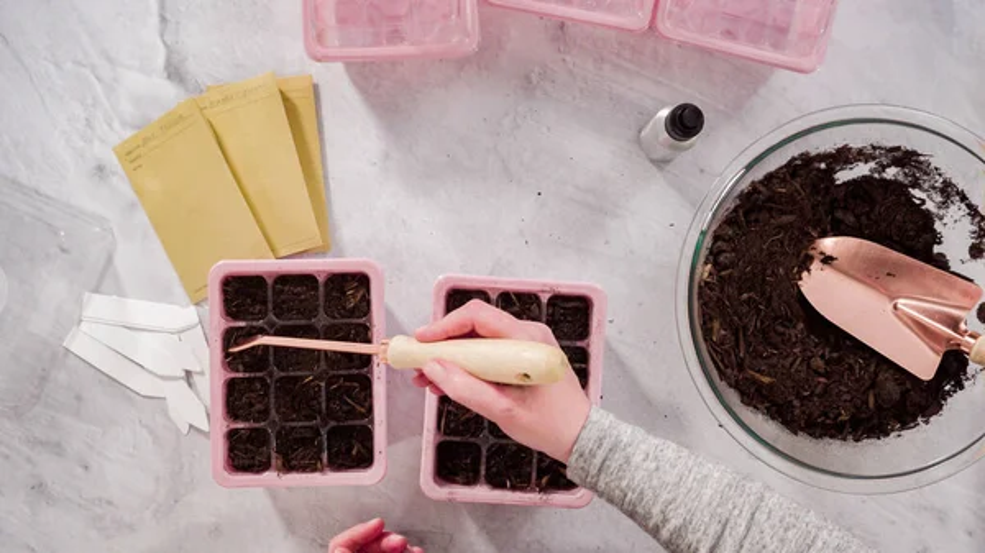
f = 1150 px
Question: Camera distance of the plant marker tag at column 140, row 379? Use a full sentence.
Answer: The z-distance from the camera to the plant marker tag at column 140, row 379 is 920 mm.

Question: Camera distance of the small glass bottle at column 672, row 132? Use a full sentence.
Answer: The z-distance from the camera to the small glass bottle at column 672, row 132 is 871 mm.

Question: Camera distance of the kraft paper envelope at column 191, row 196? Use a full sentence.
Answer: The z-distance from the camera to the kraft paper envelope at column 191, row 196 is 915 mm.

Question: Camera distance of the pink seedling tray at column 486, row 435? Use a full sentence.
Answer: The z-distance from the camera to the pink seedling tray at column 486, row 435 is 865 mm.

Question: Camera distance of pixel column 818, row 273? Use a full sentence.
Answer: The z-distance from the camera to pixel column 818, row 273 is 846 mm.

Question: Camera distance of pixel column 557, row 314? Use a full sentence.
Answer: The z-distance from the camera to pixel column 557, row 314 is 868 mm.

